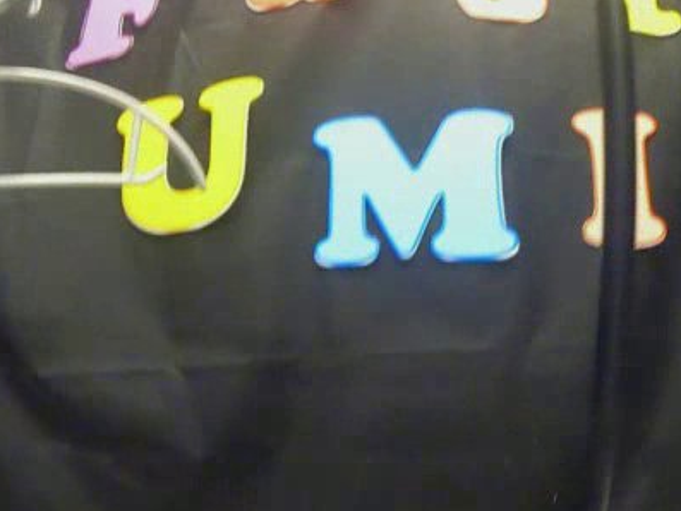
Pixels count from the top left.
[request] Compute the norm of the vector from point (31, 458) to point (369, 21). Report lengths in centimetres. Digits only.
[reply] 113.4
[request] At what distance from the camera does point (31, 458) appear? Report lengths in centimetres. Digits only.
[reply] 90.1
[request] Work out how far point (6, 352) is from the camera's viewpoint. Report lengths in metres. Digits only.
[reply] 0.937
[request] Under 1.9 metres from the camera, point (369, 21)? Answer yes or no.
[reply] yes
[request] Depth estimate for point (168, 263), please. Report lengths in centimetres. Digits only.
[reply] 93.6
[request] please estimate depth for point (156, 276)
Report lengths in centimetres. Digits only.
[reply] 93.5
